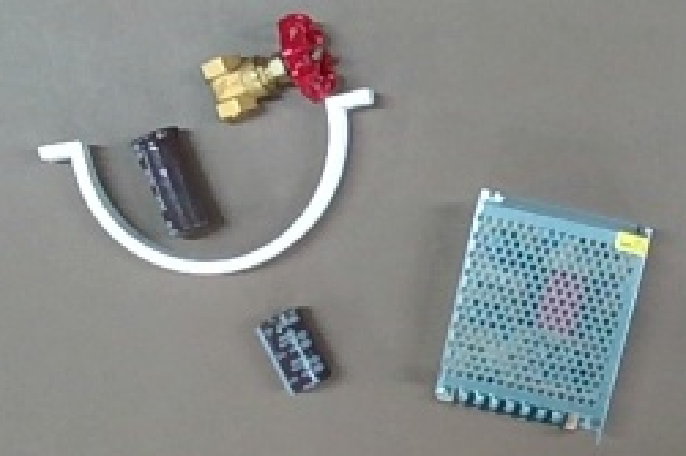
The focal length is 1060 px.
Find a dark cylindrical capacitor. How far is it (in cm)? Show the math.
Location: (165, 154)
Opposite edges: (156, 132), (195, 235)
Span in the image = √((195 − 156)² + (235 − 132)²) = 110 px
Real span ≈ 6.3 cm
Distance = focal length × real span ÷ span in the image = 1060 × 6.3 ÷ 110 = 60.7 cm
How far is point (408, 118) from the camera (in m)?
0.635
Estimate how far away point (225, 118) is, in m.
0.623
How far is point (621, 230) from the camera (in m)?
0.600
